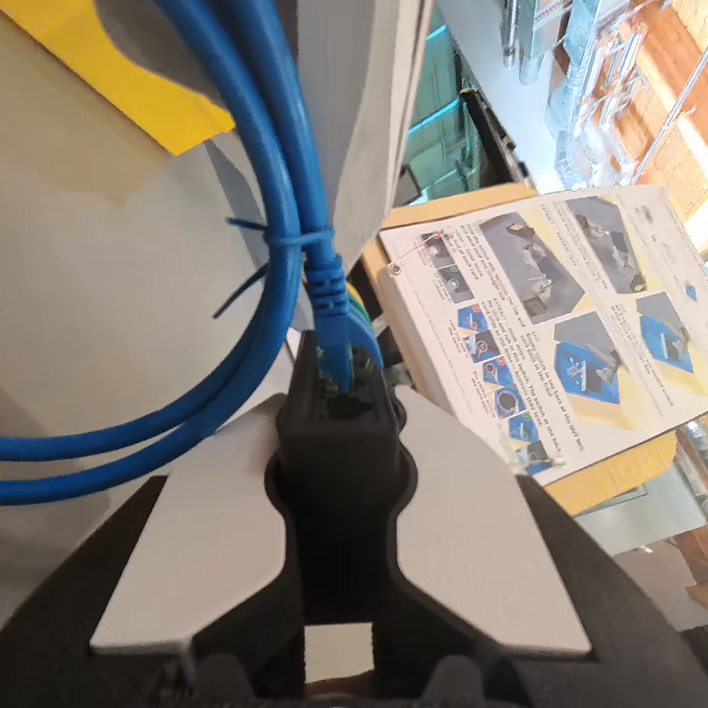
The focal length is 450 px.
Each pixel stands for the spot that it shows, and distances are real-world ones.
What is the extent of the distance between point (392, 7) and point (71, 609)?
0.335 ft

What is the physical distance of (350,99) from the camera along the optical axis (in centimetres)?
8.4

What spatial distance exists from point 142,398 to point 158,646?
0.187 metres

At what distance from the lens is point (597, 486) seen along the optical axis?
41.1 cm

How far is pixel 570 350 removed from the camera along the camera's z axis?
461 millimetres

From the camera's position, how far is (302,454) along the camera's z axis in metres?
0.086

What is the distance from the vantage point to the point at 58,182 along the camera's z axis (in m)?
0.254

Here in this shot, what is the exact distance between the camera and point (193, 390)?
10.1 centimetres

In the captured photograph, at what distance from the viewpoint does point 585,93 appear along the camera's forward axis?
4466 millimetres

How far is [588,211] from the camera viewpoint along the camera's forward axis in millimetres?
553

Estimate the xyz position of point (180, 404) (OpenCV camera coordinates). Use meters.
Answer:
(-0.039, 0.013, 0.101)

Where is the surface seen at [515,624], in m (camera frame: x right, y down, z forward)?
(0.023, 0.039, 0.060)

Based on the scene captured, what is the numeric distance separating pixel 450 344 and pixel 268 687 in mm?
375

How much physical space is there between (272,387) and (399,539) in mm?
325

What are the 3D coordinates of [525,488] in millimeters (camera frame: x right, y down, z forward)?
(34, 28, 87)

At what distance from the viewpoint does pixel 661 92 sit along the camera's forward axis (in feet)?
13.361
